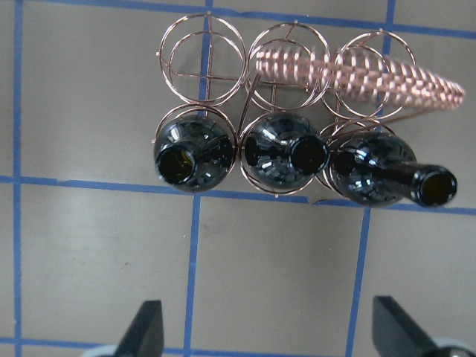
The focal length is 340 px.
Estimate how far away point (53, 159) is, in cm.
46.3
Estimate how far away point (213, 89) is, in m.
0.46
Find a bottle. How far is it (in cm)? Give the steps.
Location: (374, 170)
Edge pixels: (392, 135), (392, 203)
Size in the image = 203 - 135 = 68 px
Physical size ≈ 6.1 cm
Depth = focal length * physical size / size in the image = 340 * 6.1 / 68 = 30.5 cm
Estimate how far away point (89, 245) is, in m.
0.48
